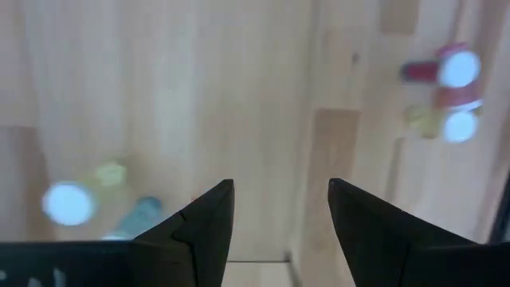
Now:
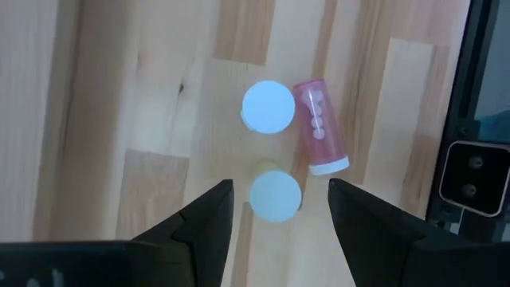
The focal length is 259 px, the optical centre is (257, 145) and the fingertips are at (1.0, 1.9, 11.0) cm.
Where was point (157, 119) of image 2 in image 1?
[338, 84]
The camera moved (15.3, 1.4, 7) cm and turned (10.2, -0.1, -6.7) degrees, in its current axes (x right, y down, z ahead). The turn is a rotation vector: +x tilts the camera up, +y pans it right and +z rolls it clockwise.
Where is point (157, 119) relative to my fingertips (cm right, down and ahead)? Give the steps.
Match in image 1: (338, 84)
Lens distortion: small
Corrected for the turn = (338, 84) rotated by (-10.2, 0.1, 6.7) degrees = (340, 141)
Disparity in x = 340 - 157 = 183 px
Pixels from centre = 340 - 257 = 83 px
Depth = (focal length * move right - pixels from centre * move ahead) / disparity = (259 * 15.3 - 83 * 7) / 183 = (3962.7 - 581) / 183 = 3381.7 / 183 = 18.5 cm
Right of the camera = (x - centre x) * depth / focal length = (157 - 257) * 18.5 / 259 = -7.1 cm
Down from the camera = (y - centre y) * depth / focal length = (119 - 145) * 18.5 / 259 = -1.9 cm
From the fingertips = (right, down, depth) - fingertips = (-7.1, -1.9, 18.5) - (1.0, 1.9, 11.0) = (-8.1, -3.8, 7.5) cm
If I closed now, would that point be between the fingertips? no
